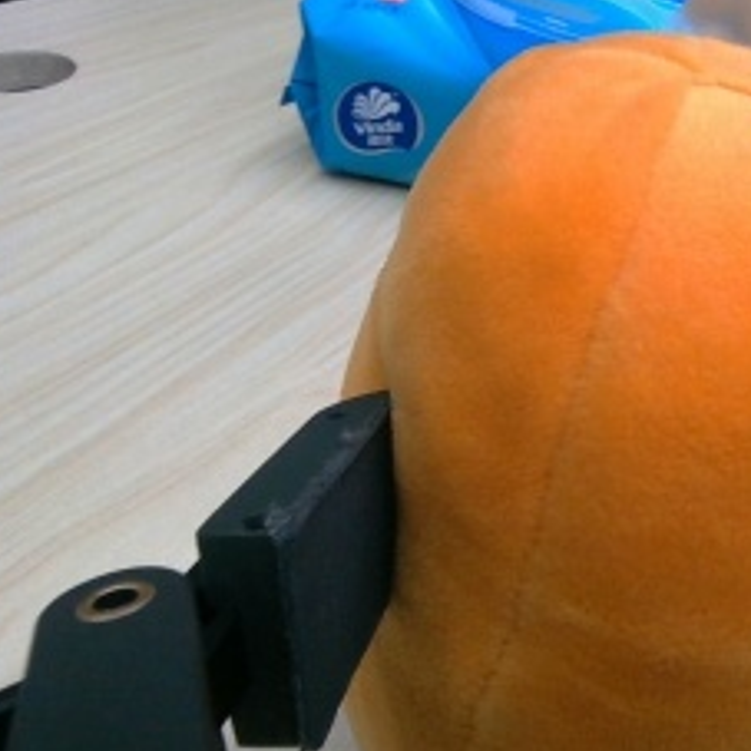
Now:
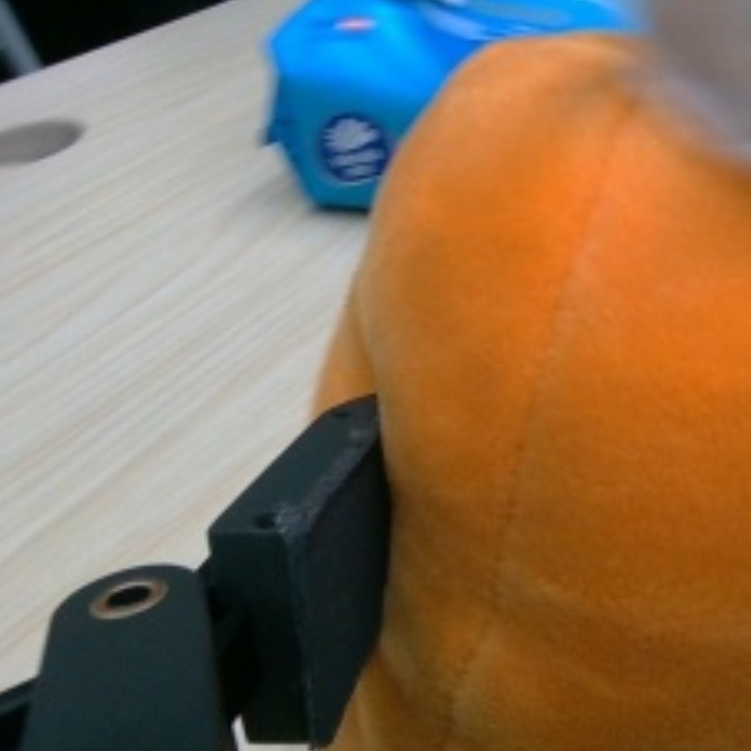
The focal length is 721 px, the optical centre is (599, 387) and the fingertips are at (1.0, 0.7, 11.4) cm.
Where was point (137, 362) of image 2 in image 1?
[147, 305]
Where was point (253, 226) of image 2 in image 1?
[263, 183]
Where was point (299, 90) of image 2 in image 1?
[325, 54]
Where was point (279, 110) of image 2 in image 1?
[300, 71]
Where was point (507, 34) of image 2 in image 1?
[540, 27]
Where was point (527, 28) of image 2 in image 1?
[559, 22]
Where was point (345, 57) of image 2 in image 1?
[378, 28]
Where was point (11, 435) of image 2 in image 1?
[15, 366]
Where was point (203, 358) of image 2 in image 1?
[216, 308]
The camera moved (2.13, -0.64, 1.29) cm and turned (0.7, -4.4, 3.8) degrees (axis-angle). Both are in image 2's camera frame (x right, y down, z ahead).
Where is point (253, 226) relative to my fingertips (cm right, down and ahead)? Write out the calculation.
Same point in image 1: (263, 183)
Lens distortion: small
With the camera's turn undone = (263, 183) rotated by (-0.7, 4.4, -3.8) degrees = (317, 219)
Shift in x = 317 − 253 = 64 px
Pixels from centre = 317 − 599 = -282 px
Depth = (focal length × move right − pixels from centre × move ahead) ÷ shift = (721 × 2.13 − (-282) × 1.29) ÷ 64 = (1535.73 − (-363.78)) ÷ 64 = 1899.51 ÷ 64 = 29.7 cm
Right of the camera ≈ -14.4 cm
Down from the camera ≈ -6.7 cm
Offset = (right, down, depth) − fingertips = (-14.4, -6.7, 29.7) − (1.0, 0.7, 11.4) = (-15.4, -7.4, 18.3) cm
Between the fingers? no
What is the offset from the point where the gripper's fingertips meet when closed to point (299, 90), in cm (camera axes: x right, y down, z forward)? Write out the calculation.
Same point in image 1: (325, 54)
Lens distortion: small
With the camera's turn undone = (325, 54) rotated by (-0.7, 4.4, -3.8) degrees = (368, 90)
Shift in x = 368 − 299 = 69 px
Pixels from centre = 368 − 599 = -231 px
Depth = (focal length × move right − pixels from centre × move ahead) ÷ shift = (721 × 2.13 − (-231) × 1.29) ÷ 69 = (1535.73 − (-297.99)) ÷ 69 = 1833.72 ÷ 69 = 26.6 cm
Right of the camera = (x − centre x) × depth ÷ focal length = (299 − 599) × 26.6 ÷ 721 = -11.1 cm
Down from the camera = (y − centre y) × depth ÷ focal length = (90 − 387) × 26.6 ÷ 721 = -11.0 cm
Offset = (right, down, depth) − fingertips = (-11.1, -11.0, 26.6) − (1.0, 0.7, 11.4) = (-12.1, -11.7, 15.2) cm
Between the fingers? no
